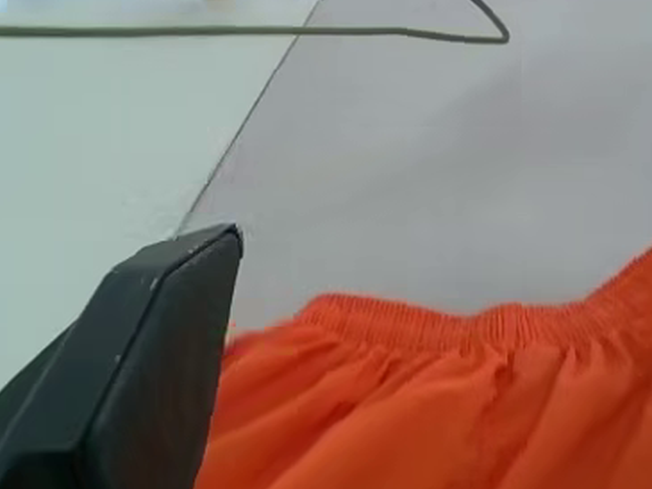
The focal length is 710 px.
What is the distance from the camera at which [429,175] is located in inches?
18.76

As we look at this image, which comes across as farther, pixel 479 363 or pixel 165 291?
pixel 479 363

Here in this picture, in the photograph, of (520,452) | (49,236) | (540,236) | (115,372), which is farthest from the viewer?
(49,236)

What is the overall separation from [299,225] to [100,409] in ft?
1.314

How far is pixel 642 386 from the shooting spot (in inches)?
11.31

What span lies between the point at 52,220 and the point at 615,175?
39.6cm

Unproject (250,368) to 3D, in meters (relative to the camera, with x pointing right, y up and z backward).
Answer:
(-0.035, -0.058, -0.338)

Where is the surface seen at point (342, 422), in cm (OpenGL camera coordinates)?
(0.7, -7.8, -31.0)

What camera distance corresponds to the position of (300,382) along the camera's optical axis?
33.6cm

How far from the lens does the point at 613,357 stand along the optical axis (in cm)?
30.2

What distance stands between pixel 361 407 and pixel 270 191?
0.220 metres

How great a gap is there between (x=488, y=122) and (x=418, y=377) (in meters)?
0.257

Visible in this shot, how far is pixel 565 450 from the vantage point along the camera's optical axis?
26.9 cm

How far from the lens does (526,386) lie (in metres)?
0.298

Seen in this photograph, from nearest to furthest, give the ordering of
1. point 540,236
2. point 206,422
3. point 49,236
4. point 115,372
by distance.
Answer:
point 115,372, point 206,422, point 540,236, point 49,236

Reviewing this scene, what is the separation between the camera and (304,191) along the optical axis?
0.493m

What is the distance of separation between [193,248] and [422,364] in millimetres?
257

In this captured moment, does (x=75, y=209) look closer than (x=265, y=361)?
No

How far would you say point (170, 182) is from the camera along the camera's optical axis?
53.6 centimetres

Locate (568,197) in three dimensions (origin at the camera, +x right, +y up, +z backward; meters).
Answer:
(0.152, 0.030, -0.429)

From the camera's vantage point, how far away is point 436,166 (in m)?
0.482

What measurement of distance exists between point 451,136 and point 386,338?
210mm

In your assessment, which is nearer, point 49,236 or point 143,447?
point 143,447
